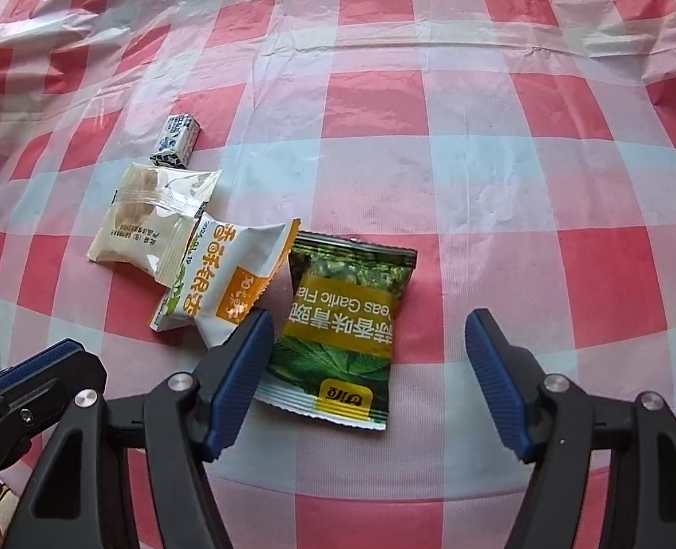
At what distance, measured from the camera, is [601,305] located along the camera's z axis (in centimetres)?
12.2

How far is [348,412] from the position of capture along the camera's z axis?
12.1 centimetres

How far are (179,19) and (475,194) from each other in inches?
12.16

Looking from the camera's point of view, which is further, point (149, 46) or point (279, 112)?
point (149, 46)

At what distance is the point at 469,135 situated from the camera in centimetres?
16.0

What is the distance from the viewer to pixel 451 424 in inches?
4.75

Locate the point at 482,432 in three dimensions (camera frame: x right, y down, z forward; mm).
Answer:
(53, 62, 117)

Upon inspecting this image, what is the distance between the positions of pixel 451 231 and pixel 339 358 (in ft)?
0.234

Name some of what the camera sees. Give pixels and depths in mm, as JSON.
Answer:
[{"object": "red-and-white checked plastic cloth", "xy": [479, 107], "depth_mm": 165}, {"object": "white-and-orange packet", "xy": [228, 283], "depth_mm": 125}, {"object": "cream pastry packet", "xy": [153, 221], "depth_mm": 150}]

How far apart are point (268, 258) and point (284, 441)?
7.2cm

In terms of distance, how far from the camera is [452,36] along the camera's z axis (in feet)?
0.606

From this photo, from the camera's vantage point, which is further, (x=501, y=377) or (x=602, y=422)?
(x=501, y=377)

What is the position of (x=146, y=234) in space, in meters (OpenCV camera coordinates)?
(-0.090, -0.016, 0.149)

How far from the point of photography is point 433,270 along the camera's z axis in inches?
5.56

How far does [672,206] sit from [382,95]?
7.12 inches

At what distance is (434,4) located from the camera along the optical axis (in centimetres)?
19.3

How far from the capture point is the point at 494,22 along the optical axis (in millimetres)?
182

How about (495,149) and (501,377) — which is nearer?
(501,377)
